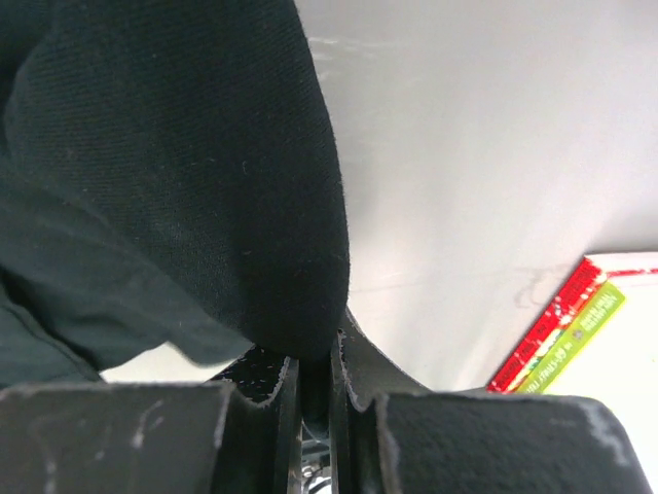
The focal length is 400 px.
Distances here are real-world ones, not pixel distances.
The distance from the spot at pixel (519, 227) to the spot at pixel (651, 150) is 9 centimeters.
The picture puts the spot at pixel (160, 354) at a depth of 27 centimeters.
The camera is separated from the spot at pixel (519, 227) by 28 centimeters.
Along the camera's viewing axis, the spot at pixel (142, 175) is 11 centimeters out.
The distance of the spot at pixel (294, 302) from the spot at pixel (98, 318) is about 17 centimeters.
The actual distance between the spot at pixel (462, 60) and the spot at pixel (160, 354) is close to 25 centimeters.
Subtracting the depth of the spot at pixel (462, 60) from that of the spot at pixel (98, 318) gives 4 centimeters.
